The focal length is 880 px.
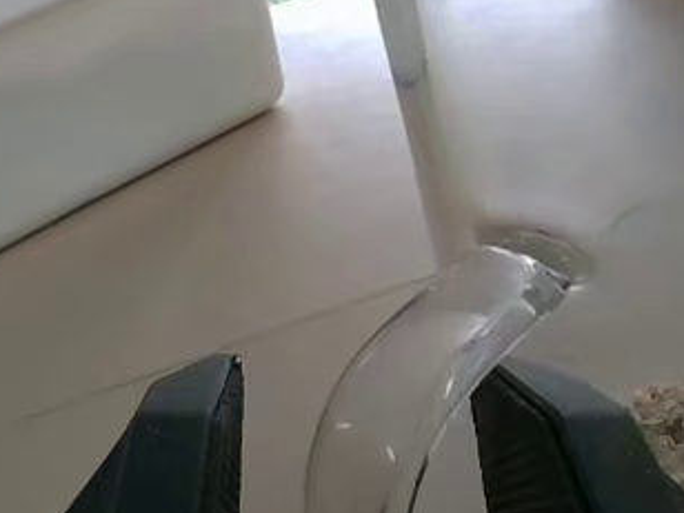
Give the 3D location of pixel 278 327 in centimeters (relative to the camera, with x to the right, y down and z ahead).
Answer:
(-1.7, 2.0, 24.1)

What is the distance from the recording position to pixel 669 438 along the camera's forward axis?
13.6 cm

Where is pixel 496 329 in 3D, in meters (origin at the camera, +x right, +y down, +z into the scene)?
(0.016, 0.008, 0.094)

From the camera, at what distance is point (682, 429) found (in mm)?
137

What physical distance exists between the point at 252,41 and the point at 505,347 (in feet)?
1.087

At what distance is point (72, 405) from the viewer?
235mm

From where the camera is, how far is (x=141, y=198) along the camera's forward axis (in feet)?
1.206

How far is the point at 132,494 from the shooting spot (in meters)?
0.067

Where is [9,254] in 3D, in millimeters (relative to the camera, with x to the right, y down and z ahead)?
(-136, -1, 354)

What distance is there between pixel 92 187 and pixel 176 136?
0.148 ft

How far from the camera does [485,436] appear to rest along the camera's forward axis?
0.087 meters

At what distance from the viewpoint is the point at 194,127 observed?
397 millimetres

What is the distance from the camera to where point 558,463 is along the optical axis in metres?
0.071

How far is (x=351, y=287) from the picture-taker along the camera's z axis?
0.247 m
